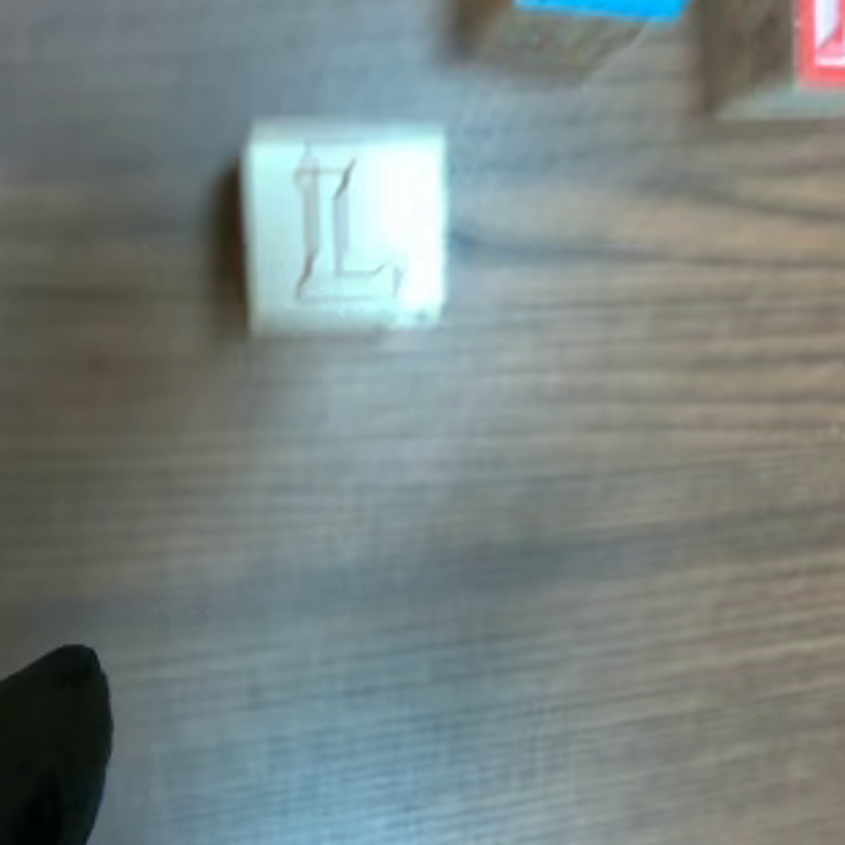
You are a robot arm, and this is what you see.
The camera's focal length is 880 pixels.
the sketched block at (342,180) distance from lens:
134 millimeters
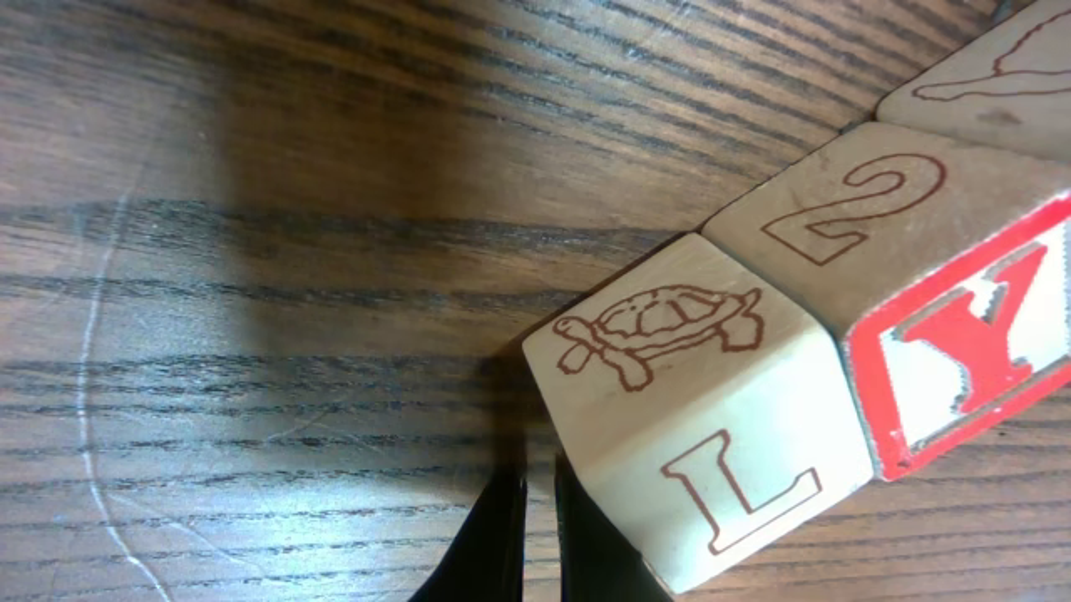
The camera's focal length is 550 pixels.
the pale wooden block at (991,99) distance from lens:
70 millimeters
